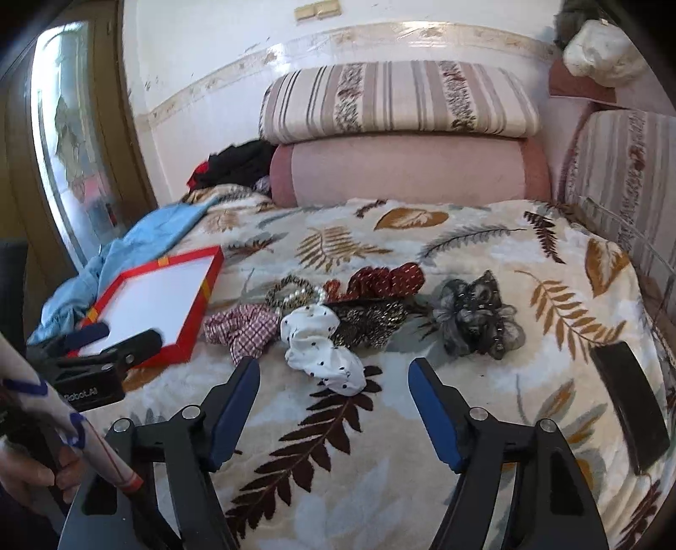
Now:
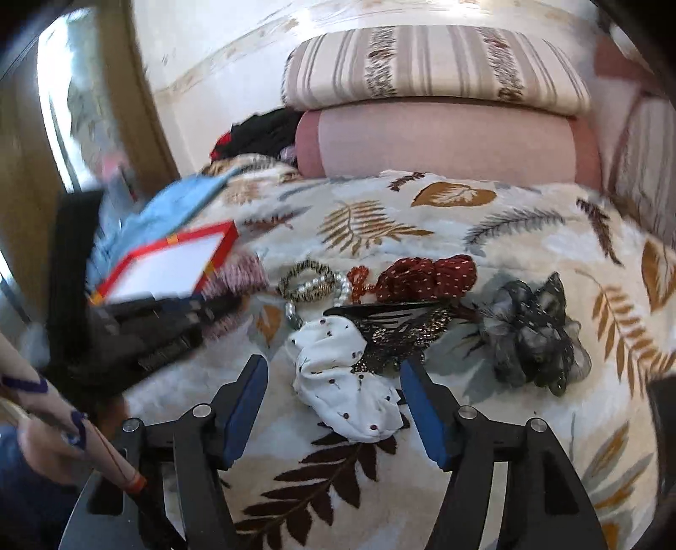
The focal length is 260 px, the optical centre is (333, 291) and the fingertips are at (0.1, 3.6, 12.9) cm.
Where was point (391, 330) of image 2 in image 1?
[359, 312]
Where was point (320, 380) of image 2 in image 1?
[306, 344]
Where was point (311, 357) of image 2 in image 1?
[299, 327]
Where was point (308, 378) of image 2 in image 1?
[297, 342]
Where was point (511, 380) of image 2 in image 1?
[457, 351]
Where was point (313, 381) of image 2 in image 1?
[301, 345]
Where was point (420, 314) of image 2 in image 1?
[381, 306]
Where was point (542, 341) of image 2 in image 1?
[475, 317]
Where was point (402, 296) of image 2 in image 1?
[367, 295]
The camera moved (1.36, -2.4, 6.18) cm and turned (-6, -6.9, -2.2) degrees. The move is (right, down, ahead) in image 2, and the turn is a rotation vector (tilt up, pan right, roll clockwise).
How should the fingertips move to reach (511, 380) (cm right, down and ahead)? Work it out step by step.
In image 1: (457, 351)
Lens distortion: too large to triangulate
Estimated depth ~ 14.1 cm
Right of the camera ~ 12.3 cm
Down from the camera ~ 6.1 cm
Offset = (right, down, depth) - fingertips = (12.3, 6.1, 14.1) - (0.1, 3.6, 12.9) = (12.2, 2.5, 1.2) cm
Would closing now pinch that exact spot? no
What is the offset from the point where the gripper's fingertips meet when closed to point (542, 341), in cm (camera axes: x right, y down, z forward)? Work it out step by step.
In image 1: (475, 317)
Lens distortion: too large to triangulate
Estimated depth ~ 12.4 cm
Right of the camera ~ 13.3 cm
Down from the camera ~ 3.1 cm
Offset = (right, down, depth) - fingertips = (13.3, 3.1, 12.4) - (0.1, 3.6, 12.9) = (13.2, -0.5, -0.5) cm
Would closing now pinch that exact spot? no
